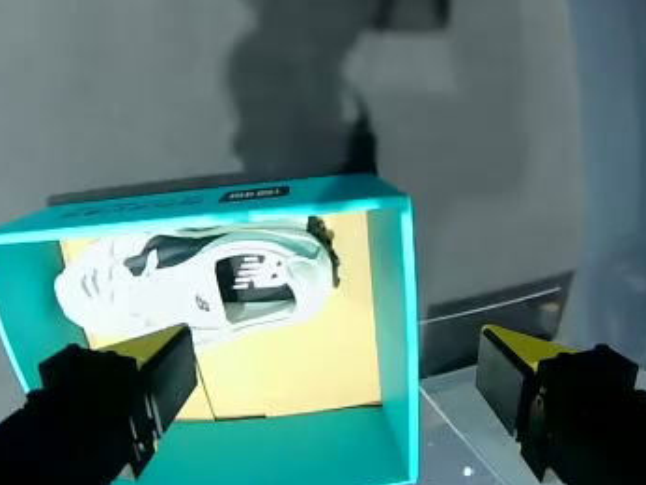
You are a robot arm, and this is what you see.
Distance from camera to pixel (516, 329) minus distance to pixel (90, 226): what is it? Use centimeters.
By about 21.2 cm.

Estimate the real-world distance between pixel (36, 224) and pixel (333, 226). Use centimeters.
About 28.8 cm, straight-line.

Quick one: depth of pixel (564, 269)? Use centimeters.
Pixel (564, 269) sits about 45.1 cm away.

